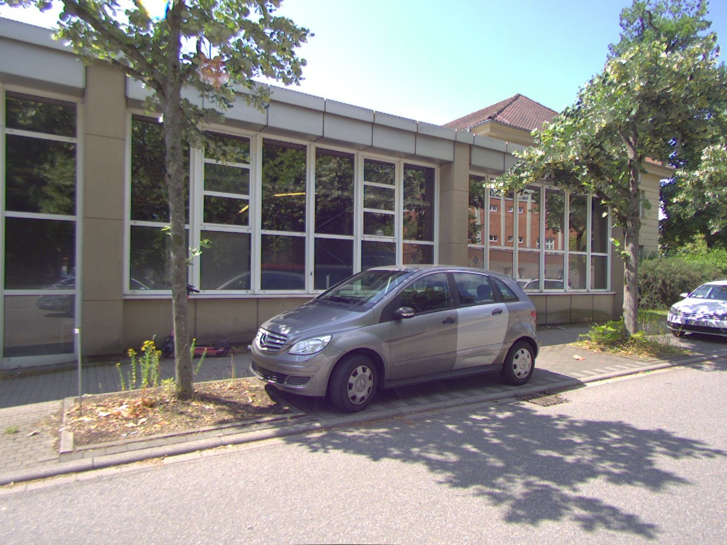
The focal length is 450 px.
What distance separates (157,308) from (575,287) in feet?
40.6

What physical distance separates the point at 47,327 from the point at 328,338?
520 centimetres

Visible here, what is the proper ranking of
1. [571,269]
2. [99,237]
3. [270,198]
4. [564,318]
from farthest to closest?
1. [270,198]
2. [571,269]
3. [564,318]
4. [99,237]

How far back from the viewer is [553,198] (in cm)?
1739

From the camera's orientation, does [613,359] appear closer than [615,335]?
Yes

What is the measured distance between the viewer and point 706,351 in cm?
926

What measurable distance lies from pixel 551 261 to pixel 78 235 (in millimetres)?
13822

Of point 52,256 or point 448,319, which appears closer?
point 448,319

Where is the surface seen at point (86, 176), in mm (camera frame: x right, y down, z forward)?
(-4296, -1431, 6792)

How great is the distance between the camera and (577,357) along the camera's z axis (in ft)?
27.2

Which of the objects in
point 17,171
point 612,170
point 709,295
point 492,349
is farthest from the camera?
point 17,171

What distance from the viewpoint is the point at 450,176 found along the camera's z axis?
10902 millimetres

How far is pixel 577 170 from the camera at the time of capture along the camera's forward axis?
10260 millimetres

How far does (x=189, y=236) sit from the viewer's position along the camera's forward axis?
806cm

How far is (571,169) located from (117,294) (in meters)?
8.60

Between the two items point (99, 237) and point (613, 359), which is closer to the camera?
point (99, 237)

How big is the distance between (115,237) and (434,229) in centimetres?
716

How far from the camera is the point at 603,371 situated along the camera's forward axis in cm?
729

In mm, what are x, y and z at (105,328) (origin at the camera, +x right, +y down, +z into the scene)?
(-4081, 853, 6918)

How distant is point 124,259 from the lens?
295 inches

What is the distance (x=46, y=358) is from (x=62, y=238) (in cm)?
185

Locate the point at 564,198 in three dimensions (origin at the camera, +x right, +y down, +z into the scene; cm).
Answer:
(623, -221, 1414)

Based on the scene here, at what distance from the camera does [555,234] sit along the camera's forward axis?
15.9 meters
